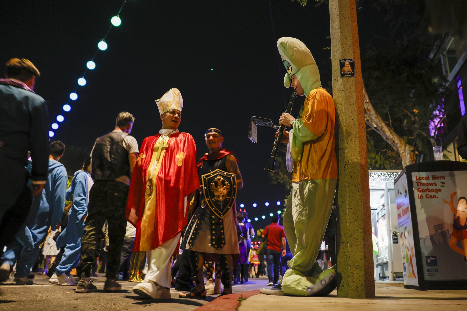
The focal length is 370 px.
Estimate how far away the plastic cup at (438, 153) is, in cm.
630.9
